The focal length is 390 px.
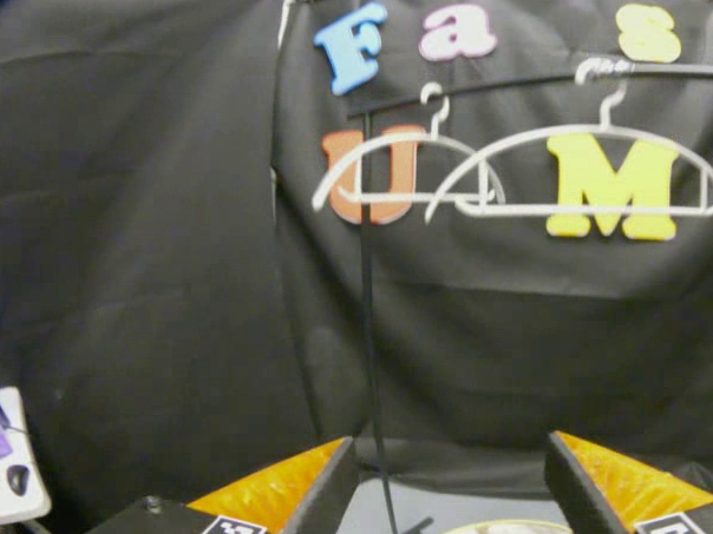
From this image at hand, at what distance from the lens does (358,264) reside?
1.069 meters

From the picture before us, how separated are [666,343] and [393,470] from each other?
99.2 cm

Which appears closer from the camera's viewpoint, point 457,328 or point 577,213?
point 577,213

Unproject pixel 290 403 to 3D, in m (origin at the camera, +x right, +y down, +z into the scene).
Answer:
(-0.227, 0.471, 1.115)

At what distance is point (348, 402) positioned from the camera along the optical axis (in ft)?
3.973

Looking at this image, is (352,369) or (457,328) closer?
(457,328)

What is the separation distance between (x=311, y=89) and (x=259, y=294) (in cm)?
68.7

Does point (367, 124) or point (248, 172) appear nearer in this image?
point (367, 124)

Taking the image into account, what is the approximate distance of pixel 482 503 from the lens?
924 millimetres

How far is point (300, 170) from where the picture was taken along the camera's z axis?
1.074m

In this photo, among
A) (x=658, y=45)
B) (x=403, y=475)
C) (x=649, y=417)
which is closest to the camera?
(x=658, y=45)

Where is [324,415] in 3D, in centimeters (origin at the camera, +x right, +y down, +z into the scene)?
(-13.8, 56.9, 122.7)

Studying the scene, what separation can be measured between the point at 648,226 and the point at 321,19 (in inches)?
46.89

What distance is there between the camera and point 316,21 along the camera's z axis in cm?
99.0

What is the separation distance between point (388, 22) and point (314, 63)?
0.259 meters

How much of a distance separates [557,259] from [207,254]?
869 millimetres

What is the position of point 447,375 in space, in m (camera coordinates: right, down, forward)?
(0.239, 0.338, 0.984)

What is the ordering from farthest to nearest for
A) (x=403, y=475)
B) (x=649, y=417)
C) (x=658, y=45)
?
(x=403, y=475) > (x=649, y=417) > (x=658, y=45)

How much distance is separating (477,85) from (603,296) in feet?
2.209

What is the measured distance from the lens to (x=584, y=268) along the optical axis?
30.94 inches

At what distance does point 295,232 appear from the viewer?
3.716ft

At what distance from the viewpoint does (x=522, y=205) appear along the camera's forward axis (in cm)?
83.6

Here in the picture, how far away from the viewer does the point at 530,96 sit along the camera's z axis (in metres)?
0.781
